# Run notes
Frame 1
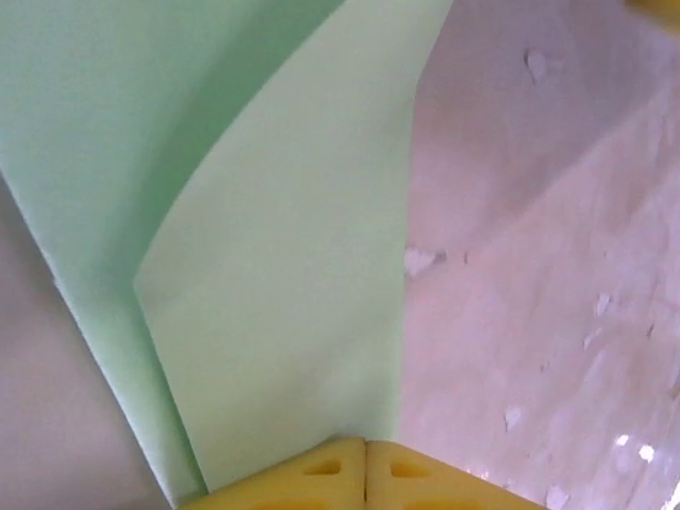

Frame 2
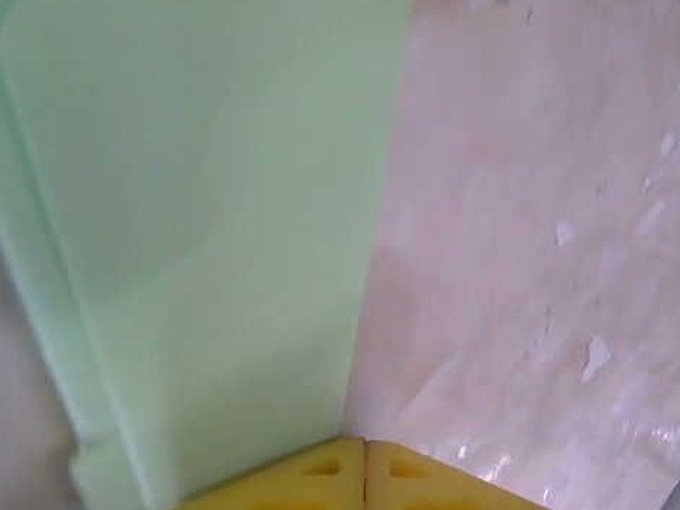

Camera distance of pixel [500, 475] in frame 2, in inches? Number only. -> 5.0
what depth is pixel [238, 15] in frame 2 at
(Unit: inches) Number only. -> 2.5
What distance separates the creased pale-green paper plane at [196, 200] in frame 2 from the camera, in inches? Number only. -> 2.6
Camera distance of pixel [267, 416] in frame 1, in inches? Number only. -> 3.1
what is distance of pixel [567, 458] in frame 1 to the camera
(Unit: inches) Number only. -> 6.2
